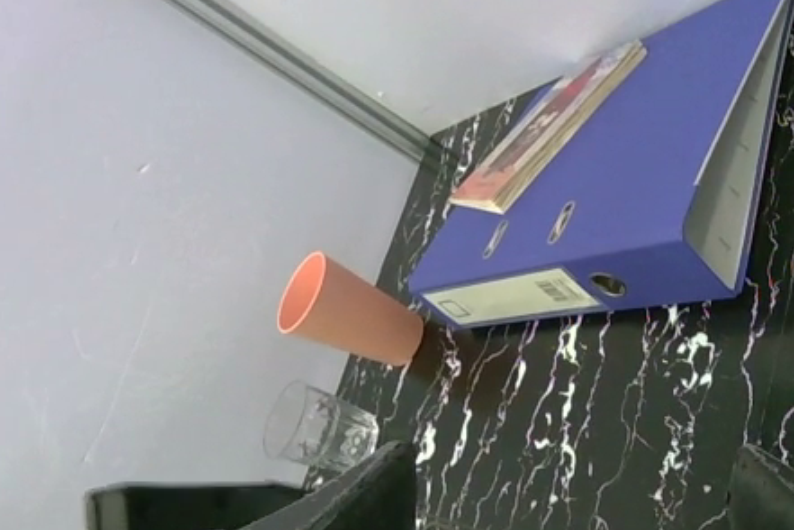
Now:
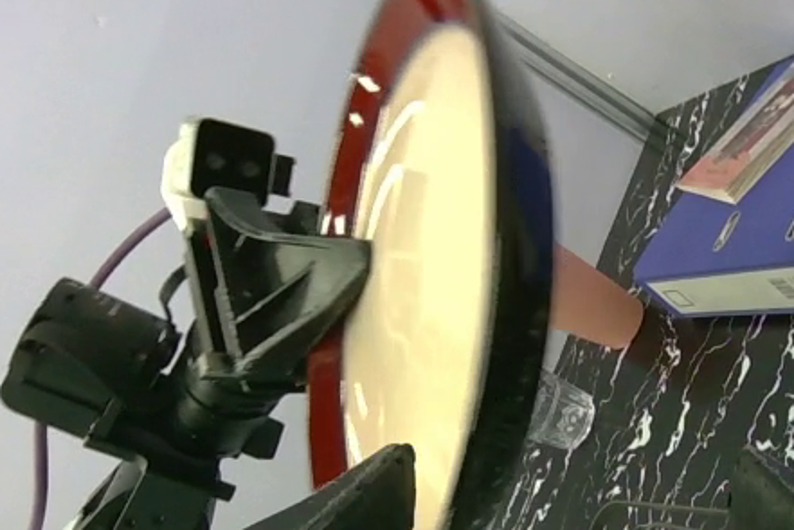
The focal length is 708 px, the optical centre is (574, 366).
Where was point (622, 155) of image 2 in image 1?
[398, 176]
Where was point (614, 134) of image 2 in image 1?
[390, 154]
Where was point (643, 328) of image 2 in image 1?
[424, 344]
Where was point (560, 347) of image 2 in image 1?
[341, 368]
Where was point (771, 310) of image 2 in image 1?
[542, 315]
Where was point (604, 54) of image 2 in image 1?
[372, 73]
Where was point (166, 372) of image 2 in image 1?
out of view
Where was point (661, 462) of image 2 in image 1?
[446, 472]
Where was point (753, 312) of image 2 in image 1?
[526, 318]
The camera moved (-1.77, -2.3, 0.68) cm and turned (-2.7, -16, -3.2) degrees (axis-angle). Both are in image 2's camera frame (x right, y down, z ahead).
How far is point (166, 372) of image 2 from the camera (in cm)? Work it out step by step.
Same point in image 1: out of view, so can't triangulate
Estimated depth ~ 37.0 cm
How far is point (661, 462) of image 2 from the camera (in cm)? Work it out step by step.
Same point in image 1: (446, 472)
Lens distortion: small
Without the rotation = (446, 472) rotated by (2.7, 16, 3.2) degrees = (641, 435)
Parallax in y = 435 - 462 = -27 px
Pixels from centre = 435 - 366 = 69 px
Depth = (focal length * move down - pixels from centre * move ahead) / parallax = (708 * (-2.3) - 69 * 0.68) / (-27) = (-1628.4 - 46.92) / (-27) = -1675.32 / (-27) = 62.0 cm
